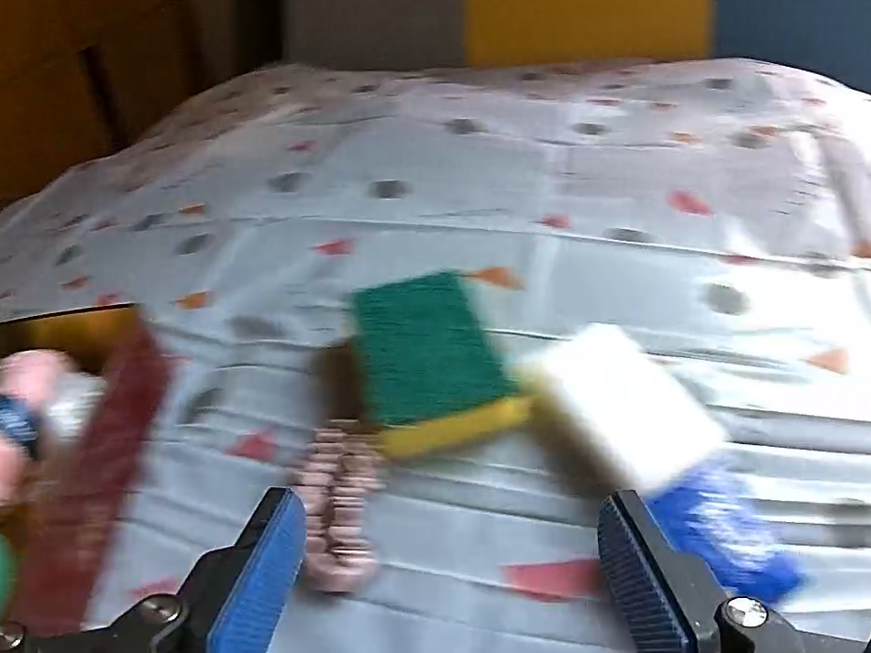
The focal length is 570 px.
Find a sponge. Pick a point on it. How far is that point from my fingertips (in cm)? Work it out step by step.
Where the fingertips would meet: at (454, 504), depth ≈ 12.9 cm
Sponge: at (435, 386), depth ≈ 26.5 cm
Forward = object depth - fingertip depth = 26.5 - 12.9 = 13.6 cm
Right of the fingertips ≈ -0.8 cm
Down from the fingertips ≈ -1.9 cm
Distance = sqrt(forward^2 + right^2 + down^2) = sqrt(13.6^2 + (-0.8)^2 + (-1.9)^2) = 13.8 cm
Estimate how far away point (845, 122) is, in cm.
41.6
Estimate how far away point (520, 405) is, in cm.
26.6
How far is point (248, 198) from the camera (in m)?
0.48
